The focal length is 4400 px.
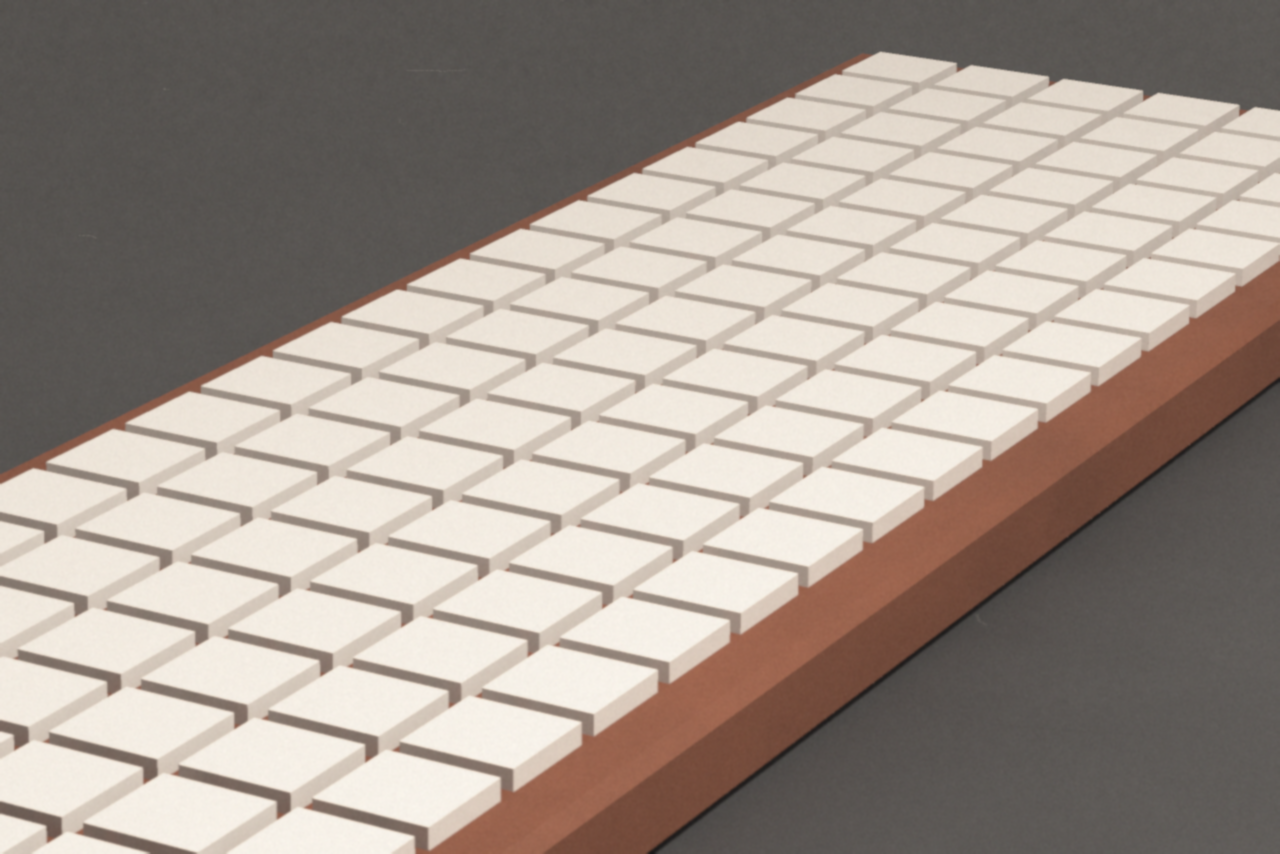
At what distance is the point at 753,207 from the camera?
0.74 meters

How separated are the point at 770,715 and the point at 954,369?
0.383 feet

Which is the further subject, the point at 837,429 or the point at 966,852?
the point at 837,429

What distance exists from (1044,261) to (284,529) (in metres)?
0.17

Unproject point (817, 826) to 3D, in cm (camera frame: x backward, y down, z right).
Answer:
(-54.7, 5.0, 2.2)

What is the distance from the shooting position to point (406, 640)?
55.9 cm

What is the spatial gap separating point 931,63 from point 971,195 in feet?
0.27

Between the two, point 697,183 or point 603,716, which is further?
point 697,183

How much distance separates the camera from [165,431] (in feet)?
2.07

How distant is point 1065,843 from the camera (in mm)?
543

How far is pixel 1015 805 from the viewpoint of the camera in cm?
55.4

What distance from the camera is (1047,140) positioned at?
779 mm

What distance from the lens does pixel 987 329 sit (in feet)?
2.23

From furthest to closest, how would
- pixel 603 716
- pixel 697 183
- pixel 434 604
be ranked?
pixel 697 183, pixel 434 604, pixel 603 716

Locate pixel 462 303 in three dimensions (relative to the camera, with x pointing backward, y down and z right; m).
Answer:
(-0.689, -0.019, -0.028)

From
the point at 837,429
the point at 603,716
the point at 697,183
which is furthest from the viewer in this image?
the point at 697,183

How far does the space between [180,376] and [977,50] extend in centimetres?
25.3

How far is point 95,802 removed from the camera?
0.51 metres

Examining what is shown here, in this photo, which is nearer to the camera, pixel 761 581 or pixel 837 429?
pixel 761 581

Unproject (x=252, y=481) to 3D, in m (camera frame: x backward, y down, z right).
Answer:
(-0.613, 0.008, -0.054)

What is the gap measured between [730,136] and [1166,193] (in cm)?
8.1

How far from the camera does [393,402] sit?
0.65 metres

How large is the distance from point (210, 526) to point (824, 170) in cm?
19.6
